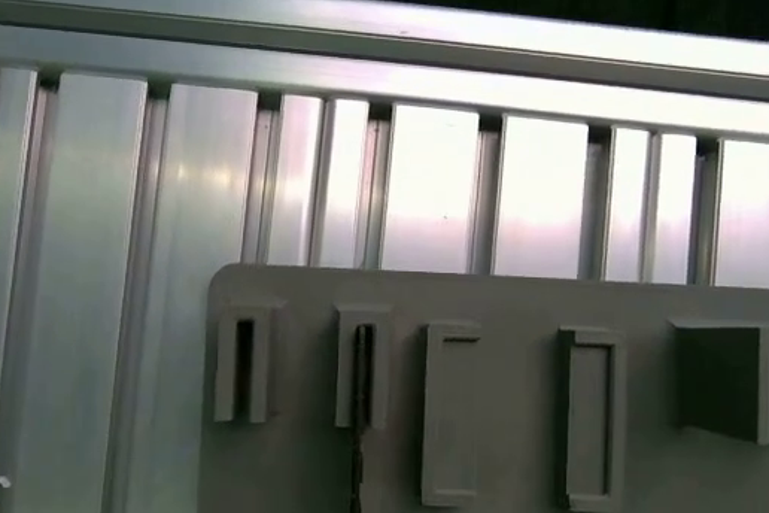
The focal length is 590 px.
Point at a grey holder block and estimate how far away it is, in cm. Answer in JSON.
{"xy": [744, 376], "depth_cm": 16.8}
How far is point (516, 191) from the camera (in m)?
0.207
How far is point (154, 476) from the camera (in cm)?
20.2
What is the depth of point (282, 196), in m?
0.206
